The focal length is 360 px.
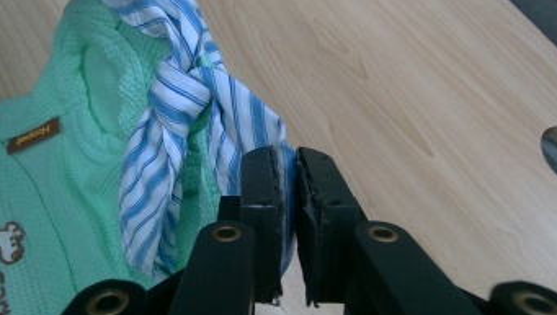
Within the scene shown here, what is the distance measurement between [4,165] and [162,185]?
13.9 cm

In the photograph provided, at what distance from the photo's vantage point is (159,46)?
0.374 ft

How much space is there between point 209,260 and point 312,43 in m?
0.23

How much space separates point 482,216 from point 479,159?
0.137 ft

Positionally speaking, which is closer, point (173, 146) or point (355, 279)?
point (355, 279)

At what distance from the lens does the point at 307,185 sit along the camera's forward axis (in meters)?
0.09

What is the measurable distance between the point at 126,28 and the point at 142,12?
2.5cm

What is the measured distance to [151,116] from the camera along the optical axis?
10.2 centimetres

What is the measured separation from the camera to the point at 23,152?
0.597 ft

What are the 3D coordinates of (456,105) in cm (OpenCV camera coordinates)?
(13.2, -3.9, 27.3)

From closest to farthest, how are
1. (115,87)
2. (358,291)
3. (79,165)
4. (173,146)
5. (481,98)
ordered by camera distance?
1. (358,291)
2. (173,146)
3. (115,87)
4. (79,165)
5. (481,98)

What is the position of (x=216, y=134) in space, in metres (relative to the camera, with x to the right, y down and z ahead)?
(-0.017, -0.006, 0.096)

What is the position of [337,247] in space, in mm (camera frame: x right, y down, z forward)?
(12, 19, 77)

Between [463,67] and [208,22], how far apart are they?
0.20m

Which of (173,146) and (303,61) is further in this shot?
(303,61)

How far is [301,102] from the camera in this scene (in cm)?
24.1

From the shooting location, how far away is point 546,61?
31.5cm

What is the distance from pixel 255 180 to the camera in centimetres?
8.2

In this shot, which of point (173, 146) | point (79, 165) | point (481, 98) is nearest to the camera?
point (173, 146)

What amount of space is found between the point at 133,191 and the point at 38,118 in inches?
5.29

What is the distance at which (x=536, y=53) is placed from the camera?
1.037 ft

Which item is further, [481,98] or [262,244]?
[481,98]

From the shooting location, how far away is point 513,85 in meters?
0.29
